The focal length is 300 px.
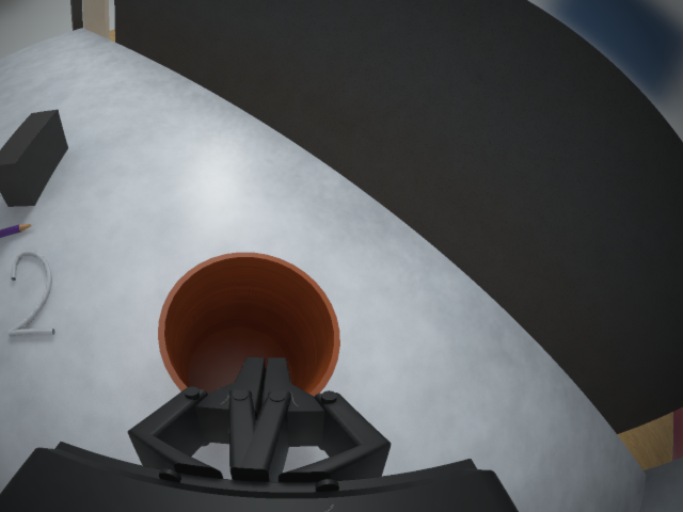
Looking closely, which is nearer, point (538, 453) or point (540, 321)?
point (538, 453)

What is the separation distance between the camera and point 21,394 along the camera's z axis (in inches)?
4.54

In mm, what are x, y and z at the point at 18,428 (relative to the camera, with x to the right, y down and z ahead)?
(-227, 130, 100)

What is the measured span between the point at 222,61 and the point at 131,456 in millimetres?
710

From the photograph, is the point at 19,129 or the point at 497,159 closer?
the point at 19,129

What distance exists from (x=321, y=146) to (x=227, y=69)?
29.3 cm

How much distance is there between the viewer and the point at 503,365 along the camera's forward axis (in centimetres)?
28.7

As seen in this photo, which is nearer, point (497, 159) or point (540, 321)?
point (497, 159)

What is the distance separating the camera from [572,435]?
0.26 meters

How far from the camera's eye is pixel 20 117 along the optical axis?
255 millimetres

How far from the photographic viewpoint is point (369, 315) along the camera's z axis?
0.27m

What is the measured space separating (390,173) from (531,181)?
230 mm

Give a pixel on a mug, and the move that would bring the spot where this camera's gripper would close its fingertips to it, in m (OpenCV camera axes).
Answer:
(247, 322), offset (-0.041, 0.004, 0.104)

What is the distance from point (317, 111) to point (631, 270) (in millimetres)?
582

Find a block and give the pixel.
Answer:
(29, 158)

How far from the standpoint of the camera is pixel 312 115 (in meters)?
0.51

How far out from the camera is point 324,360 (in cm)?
14.1

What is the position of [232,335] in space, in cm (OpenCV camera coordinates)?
(-8.1, 6.0, 21.2)

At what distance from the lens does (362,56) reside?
39.3 centimetres
